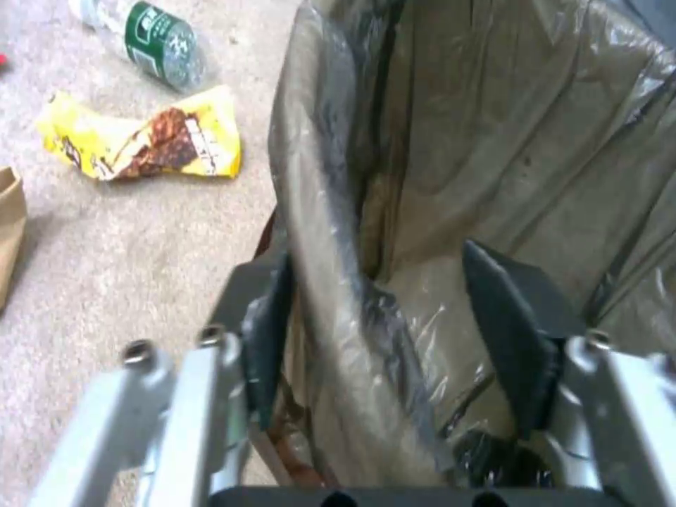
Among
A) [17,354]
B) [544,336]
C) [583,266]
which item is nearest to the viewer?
[544,336]

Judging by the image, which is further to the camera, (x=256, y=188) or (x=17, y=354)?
(x=256, y=188)

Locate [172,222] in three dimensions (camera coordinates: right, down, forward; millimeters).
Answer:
(-164, -25, 339)

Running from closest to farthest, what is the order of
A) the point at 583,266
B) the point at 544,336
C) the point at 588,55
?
the point at 544,336 → the point at 588,55 → the point at 583,266

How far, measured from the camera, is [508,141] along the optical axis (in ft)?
0.782

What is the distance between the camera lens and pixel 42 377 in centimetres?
25.7

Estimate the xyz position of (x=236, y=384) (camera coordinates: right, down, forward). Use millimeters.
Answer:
(-27, 26, 93)

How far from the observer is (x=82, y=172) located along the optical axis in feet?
1.100

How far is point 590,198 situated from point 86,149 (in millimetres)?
411

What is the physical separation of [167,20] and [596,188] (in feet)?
1.375

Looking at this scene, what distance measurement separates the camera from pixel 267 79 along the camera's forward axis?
0.472 metres

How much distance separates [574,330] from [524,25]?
0.554ft

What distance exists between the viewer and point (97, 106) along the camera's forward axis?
0.373 metres

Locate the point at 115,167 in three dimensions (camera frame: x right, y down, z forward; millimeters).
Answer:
(-212, -64, 324)

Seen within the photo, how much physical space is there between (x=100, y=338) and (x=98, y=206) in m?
0.103

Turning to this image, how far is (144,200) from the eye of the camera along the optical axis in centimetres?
34.0

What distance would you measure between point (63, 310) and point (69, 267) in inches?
1.21

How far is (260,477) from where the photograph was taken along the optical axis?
0.907ft

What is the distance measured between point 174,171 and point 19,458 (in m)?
0.216

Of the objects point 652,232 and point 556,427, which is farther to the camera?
point 652,232

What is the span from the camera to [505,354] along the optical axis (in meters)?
0.116

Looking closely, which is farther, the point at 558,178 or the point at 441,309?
the point at 441,309

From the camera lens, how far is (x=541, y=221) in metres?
0.242
